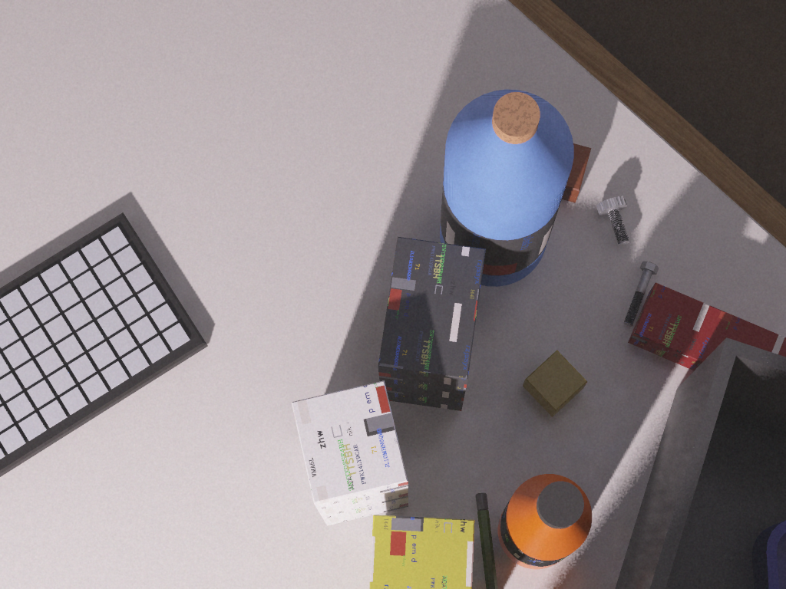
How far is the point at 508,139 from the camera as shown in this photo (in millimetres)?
1095

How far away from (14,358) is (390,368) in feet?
1.093

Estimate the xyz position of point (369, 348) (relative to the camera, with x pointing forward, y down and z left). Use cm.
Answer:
(137.6, 4.4, 1.9)

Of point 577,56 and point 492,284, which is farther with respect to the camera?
point 577,56

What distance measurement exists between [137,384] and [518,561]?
13.04 inches

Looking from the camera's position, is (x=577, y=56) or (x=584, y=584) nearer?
(x=584, y=584)

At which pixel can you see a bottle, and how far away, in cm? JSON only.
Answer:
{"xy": [544, 521], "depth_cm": 112.5}

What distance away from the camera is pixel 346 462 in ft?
3.817

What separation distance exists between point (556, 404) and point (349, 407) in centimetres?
22.3

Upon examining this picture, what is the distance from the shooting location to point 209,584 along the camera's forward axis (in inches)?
52.63

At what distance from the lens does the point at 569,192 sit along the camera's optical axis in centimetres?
137.3

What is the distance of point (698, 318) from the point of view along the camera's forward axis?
133.7 cm

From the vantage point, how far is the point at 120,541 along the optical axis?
134.5 centimetres

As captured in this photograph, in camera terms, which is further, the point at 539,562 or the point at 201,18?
the point at 201,18

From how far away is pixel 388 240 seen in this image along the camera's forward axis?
1394 millimetres

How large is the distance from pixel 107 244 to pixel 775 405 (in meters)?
0.540

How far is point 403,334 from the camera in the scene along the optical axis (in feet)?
3.998

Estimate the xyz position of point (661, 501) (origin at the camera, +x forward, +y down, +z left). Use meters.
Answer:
(1.216, 0.147, -0.191)
